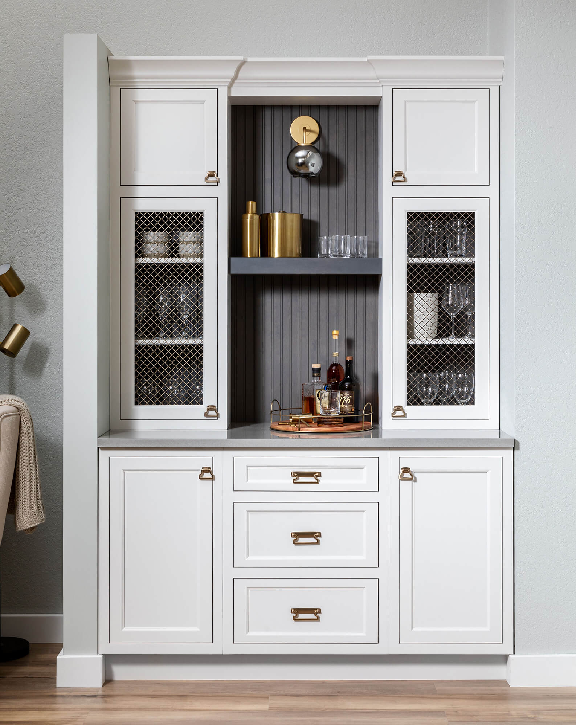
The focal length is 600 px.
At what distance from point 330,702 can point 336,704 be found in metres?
0.03

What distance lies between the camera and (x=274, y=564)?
2.21 metres

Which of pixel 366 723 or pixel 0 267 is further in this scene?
pixel 0 267

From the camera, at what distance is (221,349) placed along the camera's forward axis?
2.38 m

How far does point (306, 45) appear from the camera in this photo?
2.58 metres

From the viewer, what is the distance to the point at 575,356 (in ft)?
7.30

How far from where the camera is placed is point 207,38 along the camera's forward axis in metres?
2.57

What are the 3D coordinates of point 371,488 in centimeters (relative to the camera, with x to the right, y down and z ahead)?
(31, 46, 221)

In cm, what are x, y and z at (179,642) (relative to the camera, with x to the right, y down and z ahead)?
(-40, 102, 220)

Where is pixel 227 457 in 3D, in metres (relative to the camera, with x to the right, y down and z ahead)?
(-0.22, 0.35, 2.21)

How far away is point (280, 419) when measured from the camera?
2.62 meters

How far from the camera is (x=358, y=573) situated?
86.9 inches

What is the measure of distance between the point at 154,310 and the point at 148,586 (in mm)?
1045

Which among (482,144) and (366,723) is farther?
(482,144)

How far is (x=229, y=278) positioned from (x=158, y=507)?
930mm

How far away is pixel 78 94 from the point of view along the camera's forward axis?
7.09ft

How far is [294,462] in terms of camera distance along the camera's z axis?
2213mm

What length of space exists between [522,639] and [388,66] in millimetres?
2212

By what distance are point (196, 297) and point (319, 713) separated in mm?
1566

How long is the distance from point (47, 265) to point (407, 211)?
1541mm

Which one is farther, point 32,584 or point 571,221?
point 32,584
